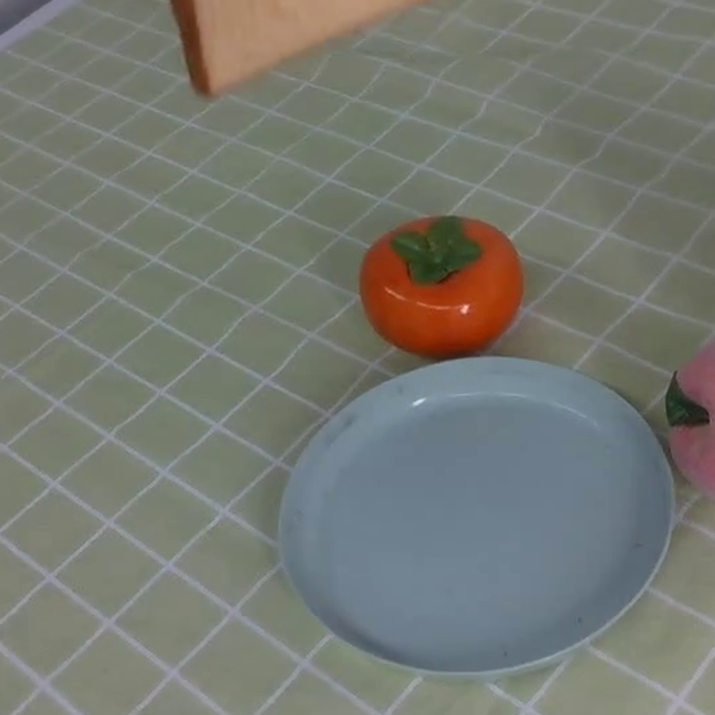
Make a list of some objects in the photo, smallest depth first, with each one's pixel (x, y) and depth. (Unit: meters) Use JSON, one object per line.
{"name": "blue-gray plate", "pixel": [480, 516], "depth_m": 0.585}
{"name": "orange persimmon", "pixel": [436, 288], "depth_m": 0.631}

